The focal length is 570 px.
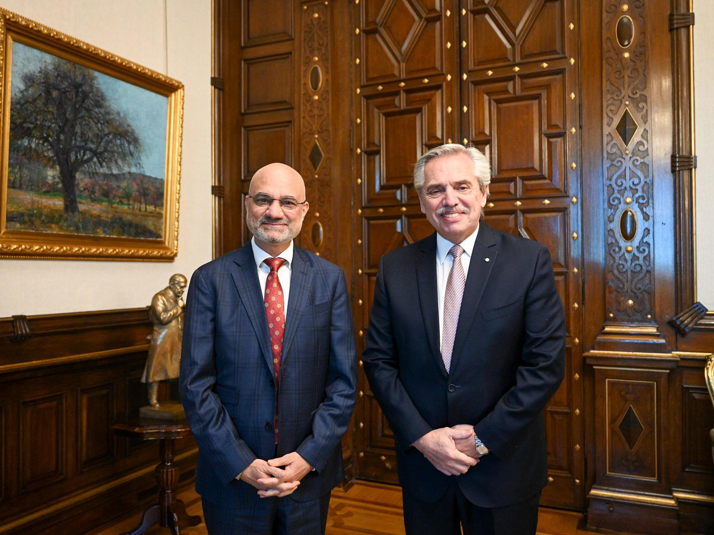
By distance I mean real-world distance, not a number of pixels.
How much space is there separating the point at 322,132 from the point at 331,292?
2.45m

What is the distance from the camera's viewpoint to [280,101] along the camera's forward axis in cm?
436

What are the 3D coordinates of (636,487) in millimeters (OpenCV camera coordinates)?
(1635, 1288, 3364)

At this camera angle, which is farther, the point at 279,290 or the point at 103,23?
the point at 103,23

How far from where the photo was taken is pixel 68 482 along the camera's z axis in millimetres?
3109

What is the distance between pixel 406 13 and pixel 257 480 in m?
3.40

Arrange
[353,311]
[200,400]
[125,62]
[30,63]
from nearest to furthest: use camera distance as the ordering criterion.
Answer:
[200,400] → [30,63] → [125,62] → [353,311]

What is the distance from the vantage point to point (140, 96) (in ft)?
11.8

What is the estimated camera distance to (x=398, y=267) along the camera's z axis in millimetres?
2095

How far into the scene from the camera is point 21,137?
2.83 metres

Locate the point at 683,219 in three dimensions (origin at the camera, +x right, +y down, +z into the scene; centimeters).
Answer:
(187, -27, 330)

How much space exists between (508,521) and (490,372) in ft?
1.57

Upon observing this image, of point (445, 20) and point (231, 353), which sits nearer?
point (231, 353)

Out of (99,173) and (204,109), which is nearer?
(99,173)

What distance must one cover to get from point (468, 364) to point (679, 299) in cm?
208

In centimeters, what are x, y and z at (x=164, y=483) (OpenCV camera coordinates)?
(-106, 119, 308)

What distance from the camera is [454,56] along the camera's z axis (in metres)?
3.86

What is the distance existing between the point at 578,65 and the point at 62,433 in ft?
12.3

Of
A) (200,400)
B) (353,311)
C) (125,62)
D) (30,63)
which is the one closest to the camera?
(200,400)

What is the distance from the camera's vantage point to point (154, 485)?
369 cm

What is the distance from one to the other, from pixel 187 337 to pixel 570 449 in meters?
2.72

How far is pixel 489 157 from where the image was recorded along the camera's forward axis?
3753 mm

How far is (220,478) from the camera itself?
1.79m
